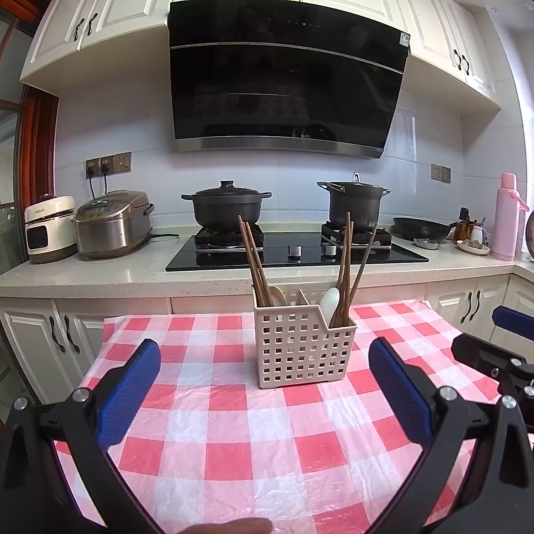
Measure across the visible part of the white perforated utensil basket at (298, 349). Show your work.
Actual size ≈ 15.9 cm
Edge pixels: (303, 283), (309, 383)
Size in the image = sqrt((309 - 303)^2 + (383 - 283)^2) = 100 px
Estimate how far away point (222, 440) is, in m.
0.269
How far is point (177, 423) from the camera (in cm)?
29.0
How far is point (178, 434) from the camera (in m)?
0.271
